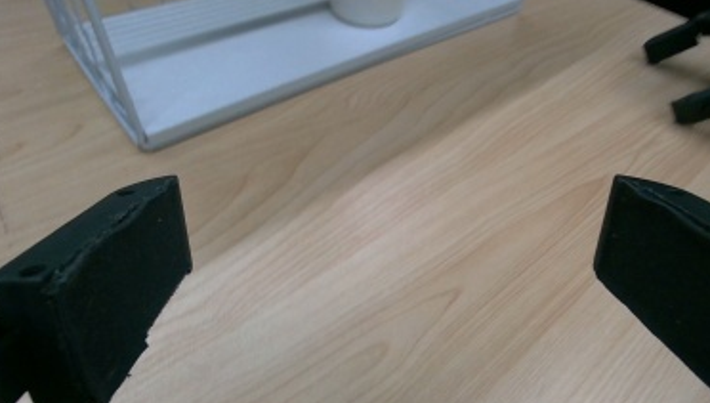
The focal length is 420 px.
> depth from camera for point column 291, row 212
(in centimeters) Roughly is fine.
Roughly 24 cm.
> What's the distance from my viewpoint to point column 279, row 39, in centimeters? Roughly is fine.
The depth is 33 cm.
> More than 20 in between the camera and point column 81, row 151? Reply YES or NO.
NO
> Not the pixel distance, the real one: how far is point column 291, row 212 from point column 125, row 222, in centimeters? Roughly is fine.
Just about 17 cm.
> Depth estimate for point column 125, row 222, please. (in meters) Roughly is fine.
0.07 m.
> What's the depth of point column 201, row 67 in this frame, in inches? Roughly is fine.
12 in.
